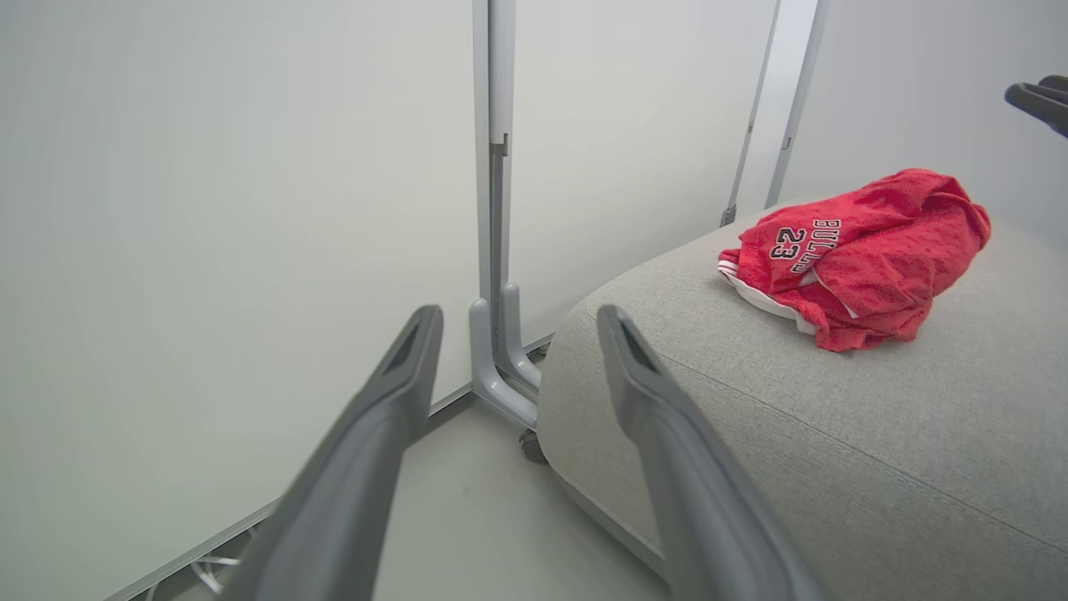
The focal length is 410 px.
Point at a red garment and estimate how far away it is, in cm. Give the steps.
Position in the image: (854, 255)
Endpoints: (839, 196), (884, 339)
Size in pixels = sqrt((884 - 839)^2 + (339 - 196)^2) = 150 px
True size: about 13.9 cm
Depth = focal length * true size / size in pixels = 410 * 13.9 / 150 = 38.0 cm
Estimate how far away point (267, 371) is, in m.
0.47
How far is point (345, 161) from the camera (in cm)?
45.7
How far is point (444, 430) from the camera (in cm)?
74.4
